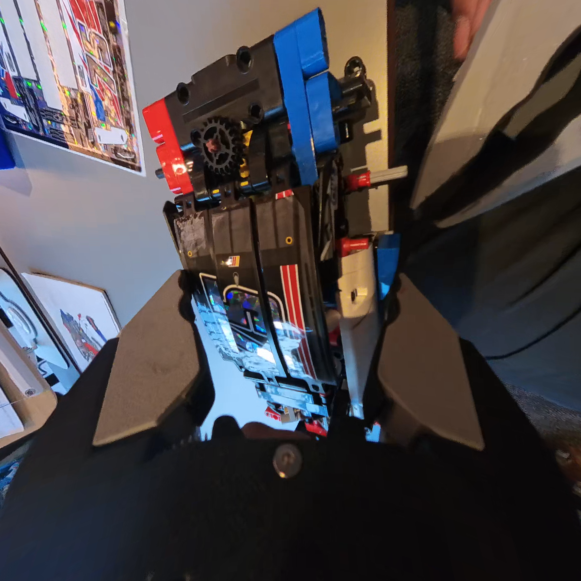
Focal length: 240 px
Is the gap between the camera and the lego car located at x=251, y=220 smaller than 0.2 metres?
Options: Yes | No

Yes

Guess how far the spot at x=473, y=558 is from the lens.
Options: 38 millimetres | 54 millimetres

38 millimetres

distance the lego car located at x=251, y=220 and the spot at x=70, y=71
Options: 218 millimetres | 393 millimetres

218 millimetres

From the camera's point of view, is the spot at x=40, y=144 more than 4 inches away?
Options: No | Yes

Yes

